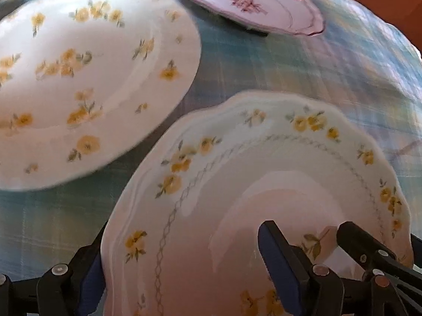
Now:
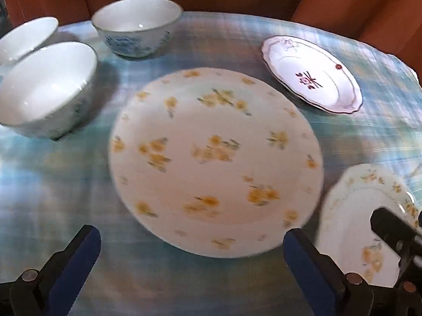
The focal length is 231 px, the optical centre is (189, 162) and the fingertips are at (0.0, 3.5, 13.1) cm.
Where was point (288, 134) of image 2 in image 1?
[156, 40]
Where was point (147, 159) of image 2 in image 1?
out of view
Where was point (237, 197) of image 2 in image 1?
[55, 116]
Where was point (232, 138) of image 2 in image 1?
[88, 51]
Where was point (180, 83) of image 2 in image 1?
[54, 0]
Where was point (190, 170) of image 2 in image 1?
[23, 86]
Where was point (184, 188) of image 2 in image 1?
[6, 104]
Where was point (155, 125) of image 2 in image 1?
[13, 42]
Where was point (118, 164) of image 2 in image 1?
out of view
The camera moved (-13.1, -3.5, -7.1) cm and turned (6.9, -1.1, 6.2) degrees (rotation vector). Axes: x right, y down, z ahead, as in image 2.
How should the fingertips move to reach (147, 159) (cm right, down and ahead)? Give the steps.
In image 1: out of view, so can't triangulate
Depth by eye ≈ 20.4 cm
Right of the camera = (x − centre x) × depth ÷ focal length = (147 − 189) × 20.4 ÷ 231 = -3.7 cm
Down from the camera = (y − centre y) × depth ÷ focal length = (159 − 162) × 20.4 ÷ 231 = -0.3 cm
From the fingertips = (right, down, depth) − fingertips = (-3.7, -0.3, 20.4) − (0.0, 3.5, 13.1) = (-3.7, -3.8, 7.3) cm
Is that point where the fingertips would close? no
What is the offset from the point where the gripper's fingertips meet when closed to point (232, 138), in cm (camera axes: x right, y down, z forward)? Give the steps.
In image 1: (88, 51)
Lens distortion: too large to triangulate
Depth by eye ≈ 24.0 cm
Right of the camera = (x − centre x) × depth ÷ focal length = (232 − 189) × 24.0 ÷ 231 = 4.5 cm
Down from the camera = (y − centre y) × depth ÷ focal length = (138 − 162) × 24.0 ÷ 231 = -2.5 cm
From the fingertips = (right, down, depth) − fingertips = (4.5, -2.5, 24.0) − (0.0, 3.5, 13.1) = (4.5, -6.0, 10.9) cm
Is that point where the fingertips would close? no
